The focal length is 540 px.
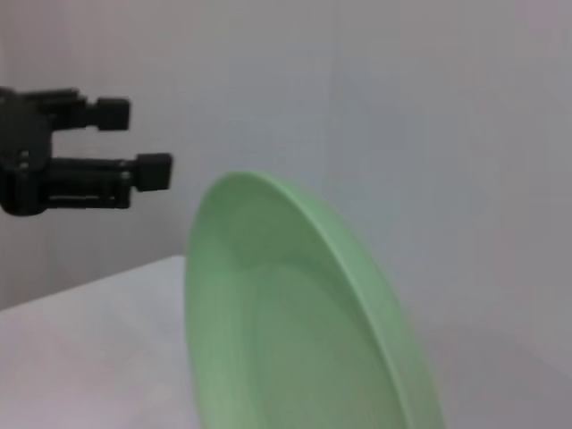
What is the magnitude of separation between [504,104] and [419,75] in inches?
2.58

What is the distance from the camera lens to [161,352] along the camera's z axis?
568 mm

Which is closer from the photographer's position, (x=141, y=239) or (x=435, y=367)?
(x=435, y=367)

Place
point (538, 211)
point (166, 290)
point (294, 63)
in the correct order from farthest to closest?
1. point (166, 290)
2. point (294, 63)
3. point (538, 211)

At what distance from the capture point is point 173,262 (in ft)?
2.398

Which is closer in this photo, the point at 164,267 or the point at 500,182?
the point at 500,182

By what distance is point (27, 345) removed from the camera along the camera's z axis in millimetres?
586

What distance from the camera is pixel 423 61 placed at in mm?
381

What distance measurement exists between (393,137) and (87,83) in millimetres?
539

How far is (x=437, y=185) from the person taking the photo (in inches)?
15.79

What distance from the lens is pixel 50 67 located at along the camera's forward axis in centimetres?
86.6

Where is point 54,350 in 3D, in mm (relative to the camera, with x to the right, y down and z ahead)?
(-249, 142, 575)

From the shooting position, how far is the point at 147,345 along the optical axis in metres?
0.578

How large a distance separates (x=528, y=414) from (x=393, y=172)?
0.203 m

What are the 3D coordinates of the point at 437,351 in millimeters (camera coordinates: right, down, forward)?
(119, 112, 446)

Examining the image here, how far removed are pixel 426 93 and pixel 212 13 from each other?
0.833 ft

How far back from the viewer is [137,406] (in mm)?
501

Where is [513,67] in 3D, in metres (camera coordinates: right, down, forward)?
(0.137, -0.092, 0.338)

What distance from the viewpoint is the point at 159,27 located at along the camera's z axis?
0.610m

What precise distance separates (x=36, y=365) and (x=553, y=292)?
1.596 feet

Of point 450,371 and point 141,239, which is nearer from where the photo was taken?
point 450,371

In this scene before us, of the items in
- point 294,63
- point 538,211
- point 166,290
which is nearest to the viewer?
point 538,211

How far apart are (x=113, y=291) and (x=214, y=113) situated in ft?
0.856
